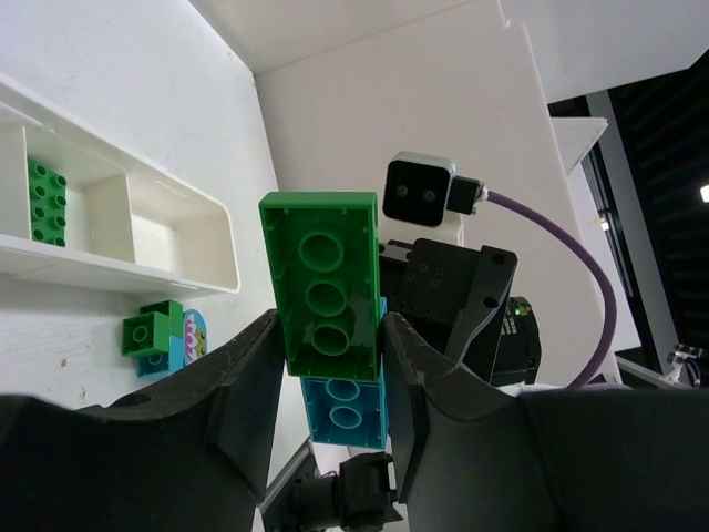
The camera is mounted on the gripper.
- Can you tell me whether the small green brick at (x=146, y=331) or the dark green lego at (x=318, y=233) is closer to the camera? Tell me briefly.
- The dark green lego.
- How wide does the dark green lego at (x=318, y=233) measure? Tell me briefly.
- Close to 3.2 centimeters.
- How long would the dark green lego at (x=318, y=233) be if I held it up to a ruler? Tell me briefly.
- 6.0 centimeters.
